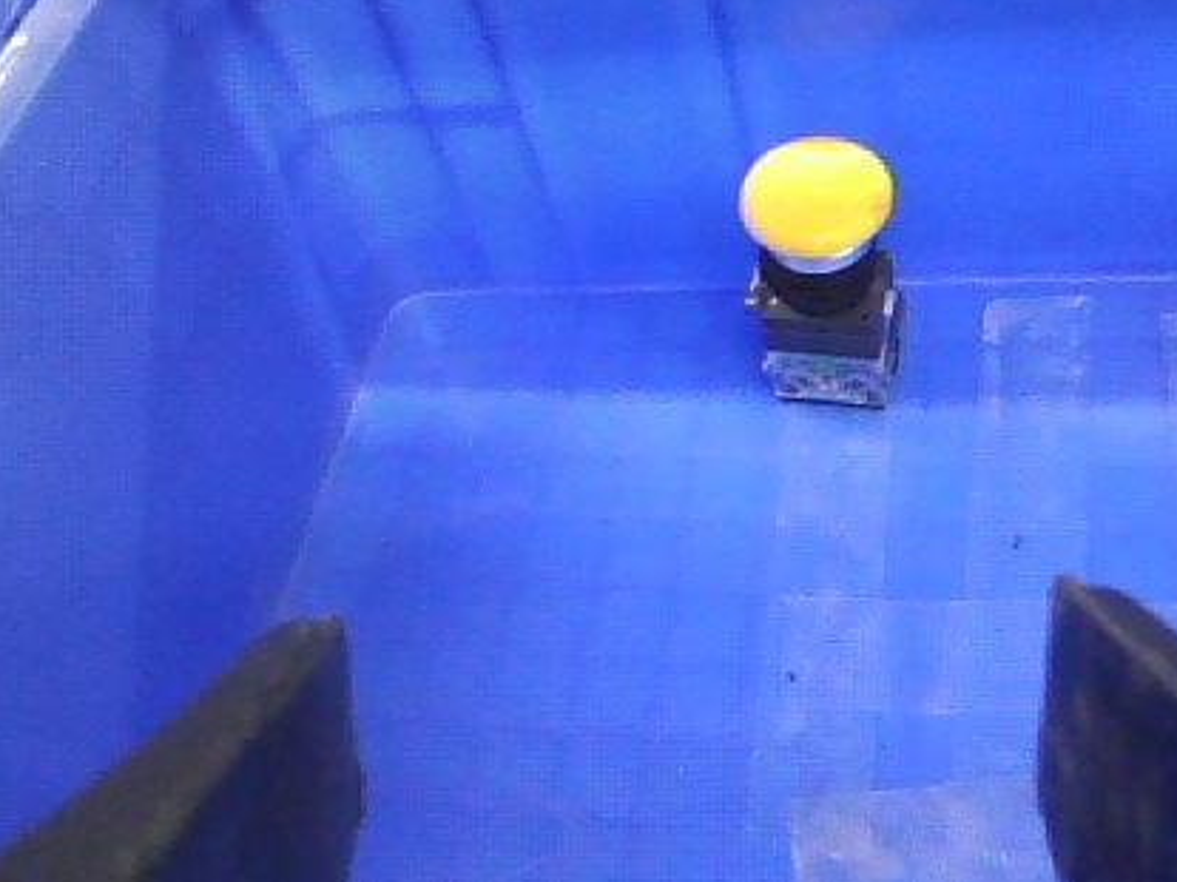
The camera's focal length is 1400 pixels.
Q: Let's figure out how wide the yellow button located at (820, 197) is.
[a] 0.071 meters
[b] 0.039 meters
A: b
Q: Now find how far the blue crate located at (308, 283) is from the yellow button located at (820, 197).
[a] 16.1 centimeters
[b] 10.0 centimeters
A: a
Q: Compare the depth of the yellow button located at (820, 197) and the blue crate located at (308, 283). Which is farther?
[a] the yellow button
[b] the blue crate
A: b
